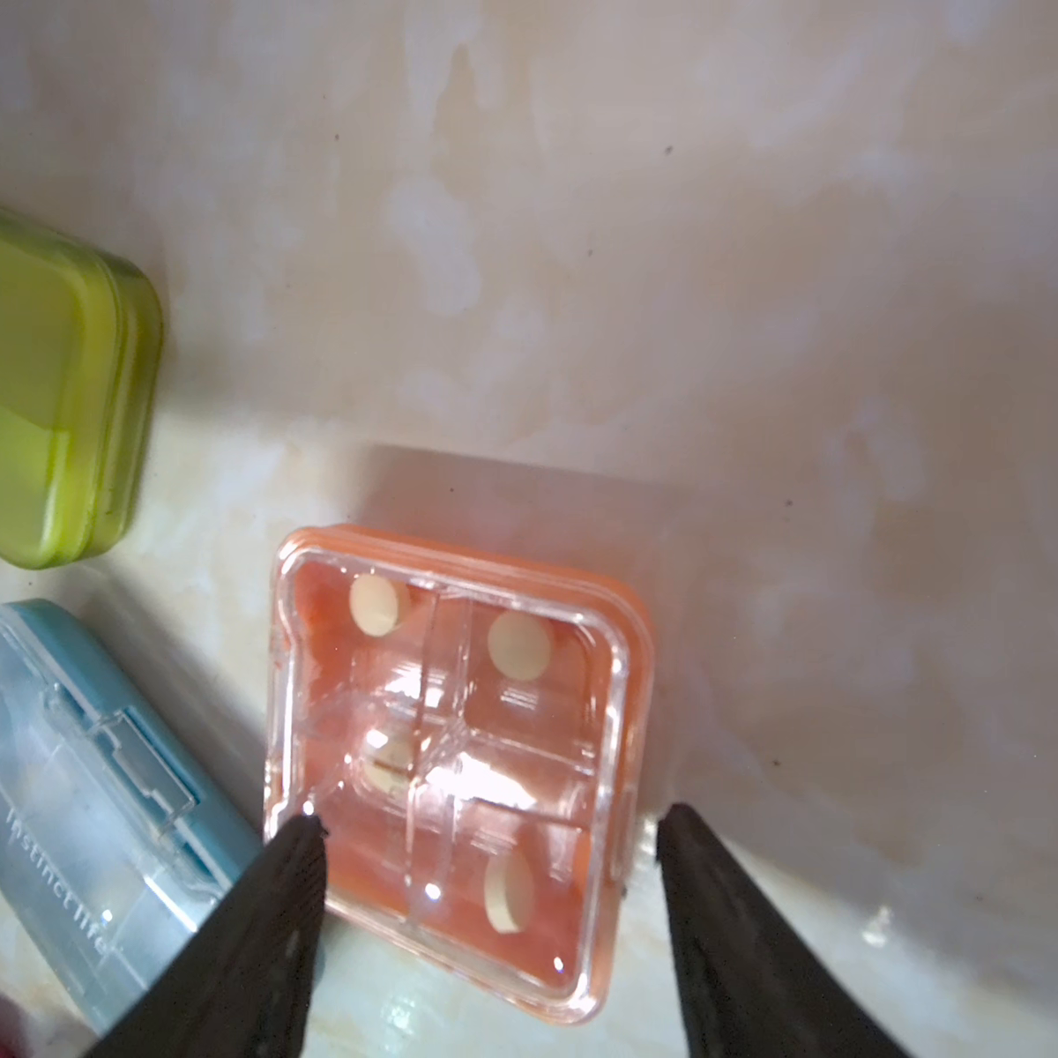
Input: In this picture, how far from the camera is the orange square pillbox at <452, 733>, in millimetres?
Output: It's roughly 104 mm from the lens.
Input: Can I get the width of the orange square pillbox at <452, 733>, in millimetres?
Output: It measures about 69 mm.
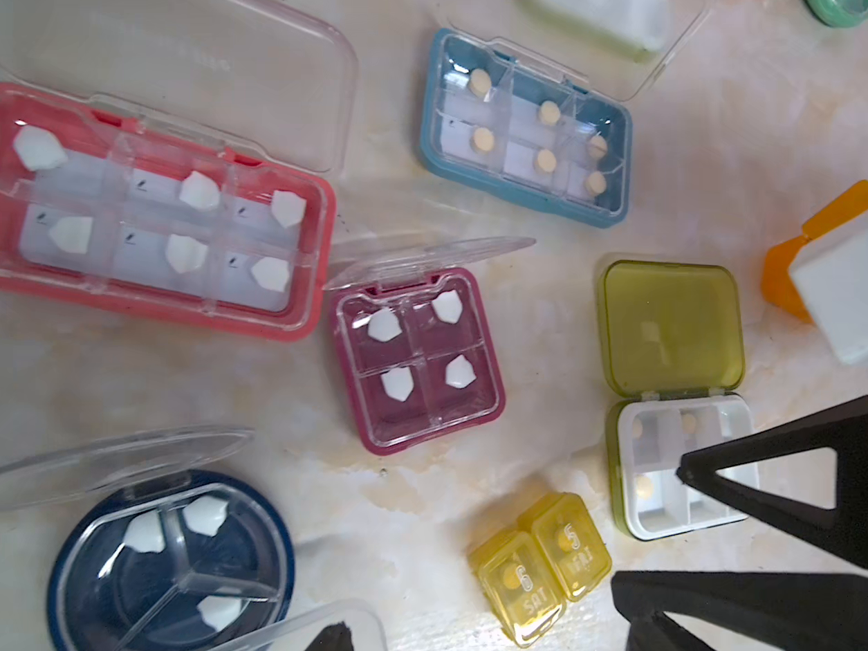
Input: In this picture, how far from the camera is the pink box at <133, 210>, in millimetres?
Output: It's roughly 171 mm from the lens.
